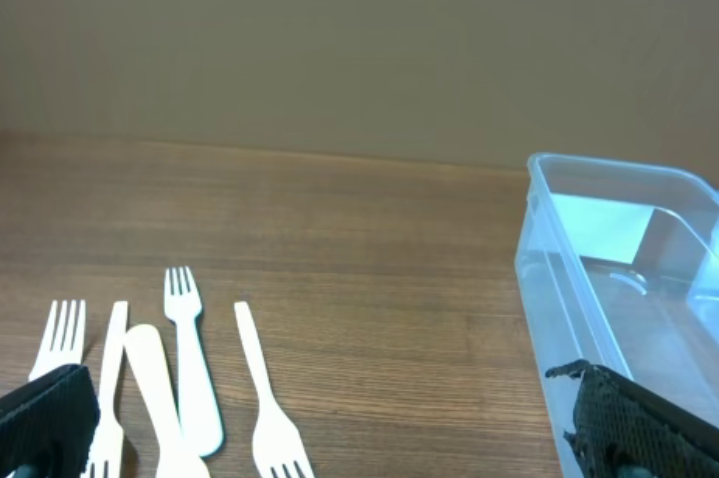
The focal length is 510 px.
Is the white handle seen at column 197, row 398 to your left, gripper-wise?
Yes.
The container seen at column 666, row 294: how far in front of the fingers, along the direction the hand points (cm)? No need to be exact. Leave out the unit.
27
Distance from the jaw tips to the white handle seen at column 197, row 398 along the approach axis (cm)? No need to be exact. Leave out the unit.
14
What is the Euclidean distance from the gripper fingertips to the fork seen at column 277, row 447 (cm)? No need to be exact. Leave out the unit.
20
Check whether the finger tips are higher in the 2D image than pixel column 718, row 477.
Yes.
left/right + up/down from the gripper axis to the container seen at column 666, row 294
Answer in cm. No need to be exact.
right by 27, down by 17
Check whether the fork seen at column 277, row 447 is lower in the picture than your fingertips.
Yes.
